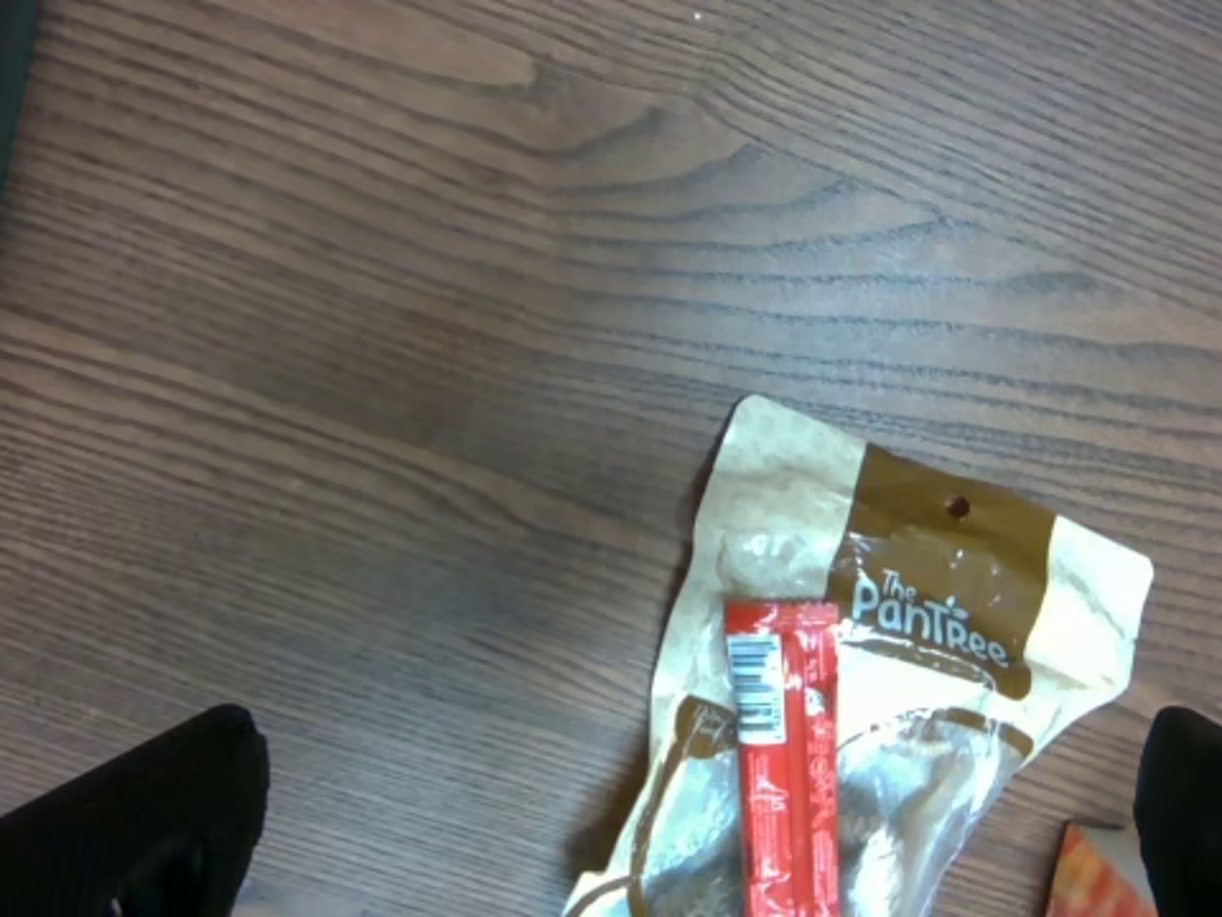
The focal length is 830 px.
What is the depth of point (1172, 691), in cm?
28.9
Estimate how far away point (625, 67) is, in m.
0.245
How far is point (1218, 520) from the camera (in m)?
0.279
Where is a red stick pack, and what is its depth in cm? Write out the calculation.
Position in the image: (780, 632)
Edge pixels: (743, 759), (834, 758)
Apparent size = √((834 − 743)² + (759 − 758)²) = 91 px
True size ≈ 2.7 cm
Depth = focal length × true size ÷ apparent size = 830 × 2.7 ÷ 91 = 24.6 cm
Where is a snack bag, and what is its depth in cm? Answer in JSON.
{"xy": [983, 594], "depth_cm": 25.7}
